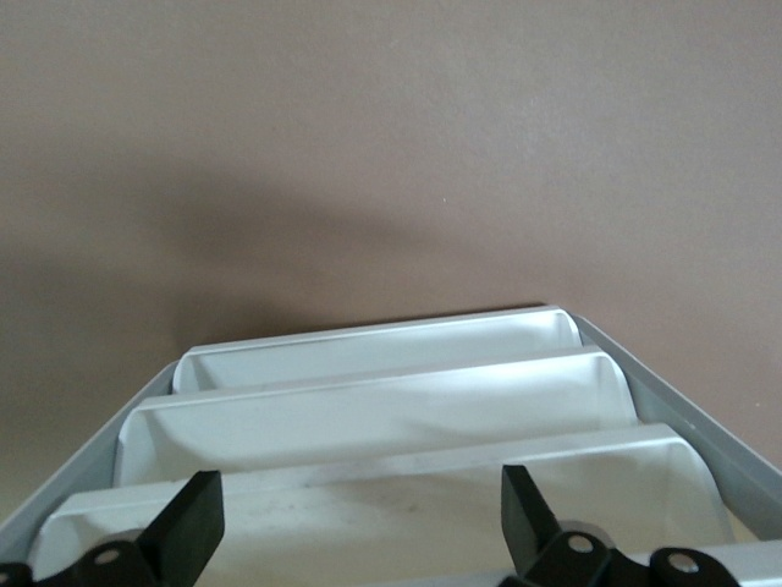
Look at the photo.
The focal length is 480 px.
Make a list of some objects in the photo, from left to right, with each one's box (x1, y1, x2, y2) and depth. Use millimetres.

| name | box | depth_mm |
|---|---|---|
| gray storage rack | [0, 316, 782, 561] | 156 |
| white plastic bin | [31, 424, 733, 587] | 183 |
| white plastic bin | [115, 347, 637, 485] | 248 |
| white plastic bin | [172, 306, 582, 393] | 307 |

